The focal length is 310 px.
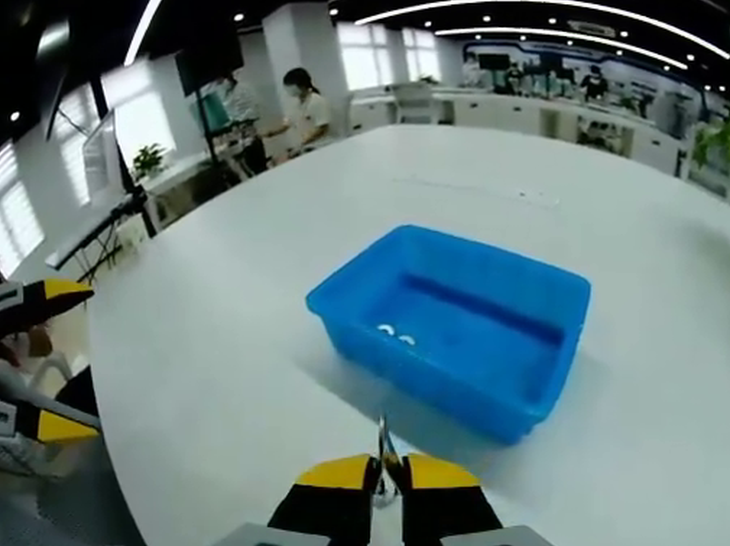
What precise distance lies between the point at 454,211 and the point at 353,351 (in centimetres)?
26.6

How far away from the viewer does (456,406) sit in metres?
0.159

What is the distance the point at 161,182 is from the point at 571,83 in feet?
17.855

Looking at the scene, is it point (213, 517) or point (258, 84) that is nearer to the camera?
point (213, 517)

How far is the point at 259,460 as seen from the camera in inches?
6.51

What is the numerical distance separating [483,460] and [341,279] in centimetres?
15.8

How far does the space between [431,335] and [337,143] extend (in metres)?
0.872

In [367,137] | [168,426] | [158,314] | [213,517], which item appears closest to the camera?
[213,517]

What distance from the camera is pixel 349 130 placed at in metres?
3.438

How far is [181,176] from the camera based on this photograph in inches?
67.26

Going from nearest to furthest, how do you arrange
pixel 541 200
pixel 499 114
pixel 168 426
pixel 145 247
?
pixel 168 426
pixel 541 200
pixel 145 247
pixel 499 114

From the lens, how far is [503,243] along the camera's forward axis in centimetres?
31.7

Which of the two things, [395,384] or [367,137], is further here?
[367,137]

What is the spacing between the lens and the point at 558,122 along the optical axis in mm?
2384

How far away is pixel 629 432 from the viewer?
0.122 m

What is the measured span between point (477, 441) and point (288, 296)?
22.2 cm

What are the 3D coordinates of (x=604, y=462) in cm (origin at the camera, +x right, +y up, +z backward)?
(14.5, -11.1, -11.5)

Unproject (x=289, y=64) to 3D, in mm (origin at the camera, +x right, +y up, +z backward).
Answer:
(-1026, 2792, -3287)

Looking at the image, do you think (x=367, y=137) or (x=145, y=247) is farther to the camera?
(x=367, y=137)

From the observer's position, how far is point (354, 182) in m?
0.555

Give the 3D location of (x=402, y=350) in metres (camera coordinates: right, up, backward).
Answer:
(0.020, -0.042, -0.161)

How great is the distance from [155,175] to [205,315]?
282.8 centimetres

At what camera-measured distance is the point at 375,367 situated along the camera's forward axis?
0.665ft
